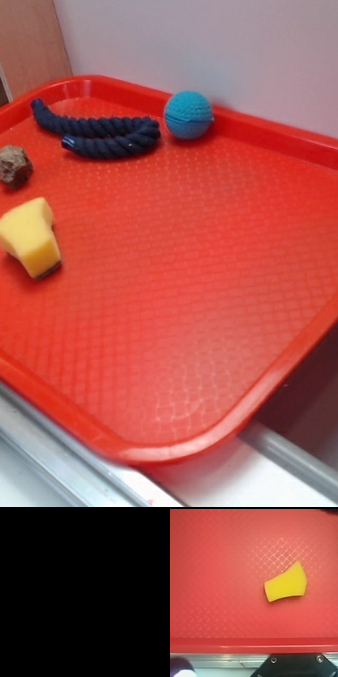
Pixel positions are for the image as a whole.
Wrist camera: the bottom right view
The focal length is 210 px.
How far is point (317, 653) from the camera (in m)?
0.277
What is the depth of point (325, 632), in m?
0.291
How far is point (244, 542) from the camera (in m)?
0.298
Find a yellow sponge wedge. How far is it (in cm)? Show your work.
Pixel: (285, 584)
Endpoints: (264, 589), (305, 576)
Size in pixels = √((305 − 264)² + (589 − 576)²) = 43 px
Real size ≈ 5.5 cm
Distance = focal length × real size ÷ size in pixels = 210 × 5.5 ÷ 43 = 26.9 cm
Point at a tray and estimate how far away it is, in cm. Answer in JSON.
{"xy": [212, 569], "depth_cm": 29.5}
